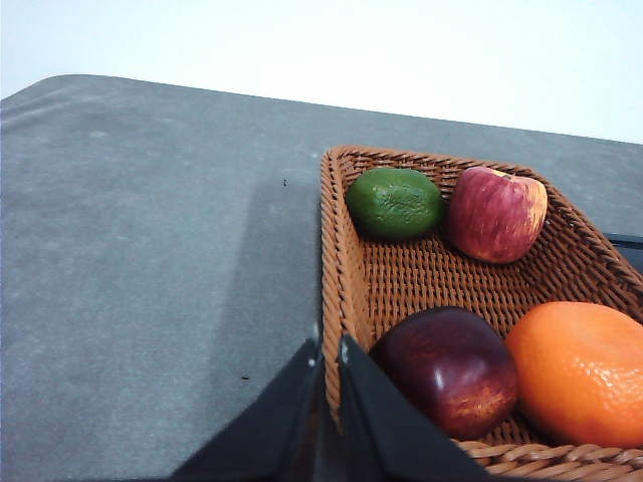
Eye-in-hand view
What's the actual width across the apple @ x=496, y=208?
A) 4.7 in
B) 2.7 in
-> B)
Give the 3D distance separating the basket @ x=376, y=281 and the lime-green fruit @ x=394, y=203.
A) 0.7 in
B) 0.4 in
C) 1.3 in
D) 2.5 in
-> D)
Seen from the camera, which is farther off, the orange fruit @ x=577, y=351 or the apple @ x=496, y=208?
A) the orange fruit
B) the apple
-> B)
